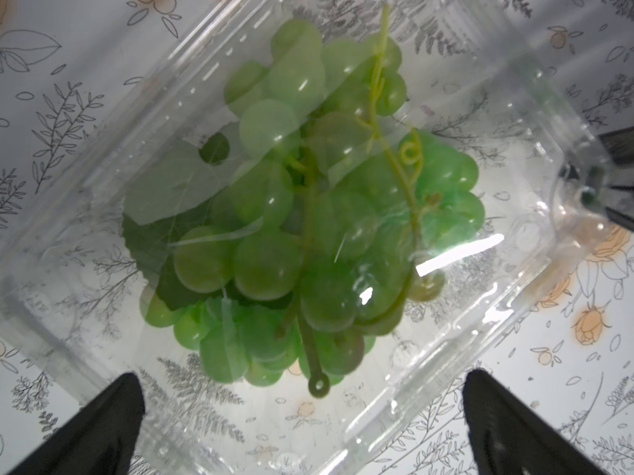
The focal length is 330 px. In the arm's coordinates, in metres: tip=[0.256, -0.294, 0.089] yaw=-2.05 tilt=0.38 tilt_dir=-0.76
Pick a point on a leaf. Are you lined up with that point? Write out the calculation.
Leaf: at (31, 44)
Where the gripper would land: (283, 288)
Error right in the picture ≈ -0.109 m
Error up in the picture ≈ 0.109 m
Picture right, in the arm's axes = (cos(yaw), sin(yaw)) = (cos(-2.05), sin(-2.05)) = (-0.461, -0.887)
Picture up, in the arm's axes = (-sin(yaw), cos(yaw)) = (0.887, -0.461)
Move = error right × picture right + error up × picture up = -0.109 × (-0.461, -0.887) + 0.109 × (0.887, -0.461) = (0.147, 0.046) m
New position = tip + move = (0.256, -0.294) + (0.147, 0.046) = (0.403, -0.248) m
Length of the move = √(0.147² + 0.046²) = 0.154 m
Lined up (within 0.02 m)? 0.154 ≥ 0.02, so no
